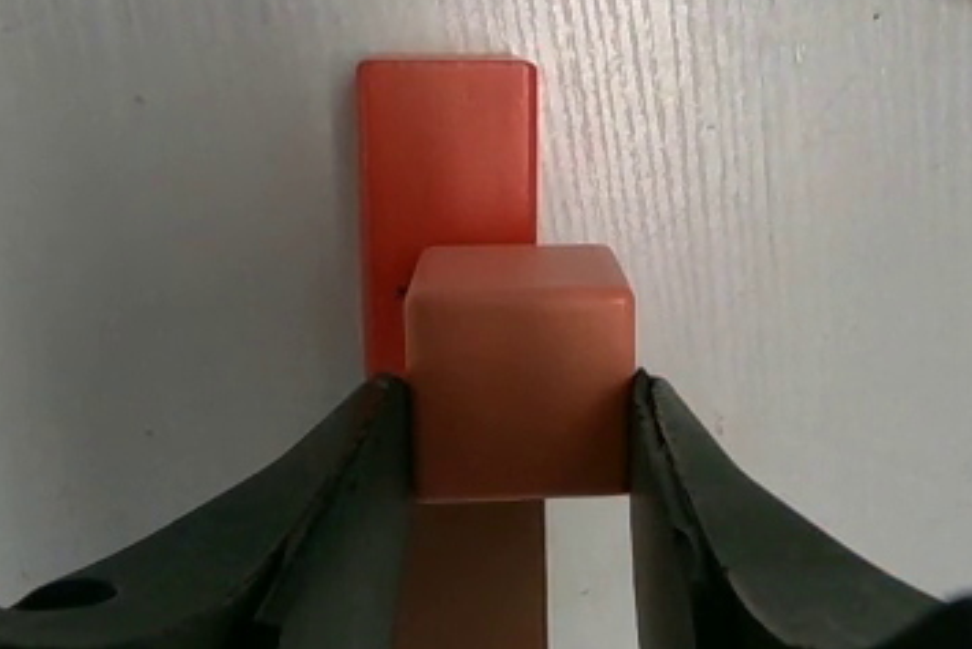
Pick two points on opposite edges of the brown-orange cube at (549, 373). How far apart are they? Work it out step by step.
True size ≈ 3.0 cm
Endpoints: (409, 373), (633, 373)
Size in pixels = 633 - 409 = 224 px
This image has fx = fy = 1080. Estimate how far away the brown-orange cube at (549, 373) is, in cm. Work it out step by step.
Depth = focal length × true size / size in pixels = 1080 × 3.0 / 224 = 14.5 cm
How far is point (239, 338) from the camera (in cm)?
21.0
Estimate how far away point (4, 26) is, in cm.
19.1
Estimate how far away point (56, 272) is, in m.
0.20
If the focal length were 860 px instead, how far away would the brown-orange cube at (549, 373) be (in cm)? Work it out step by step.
Depth = focal length × true size / size in pixels = 860 × 3.0 / 224 = 11.5 cm
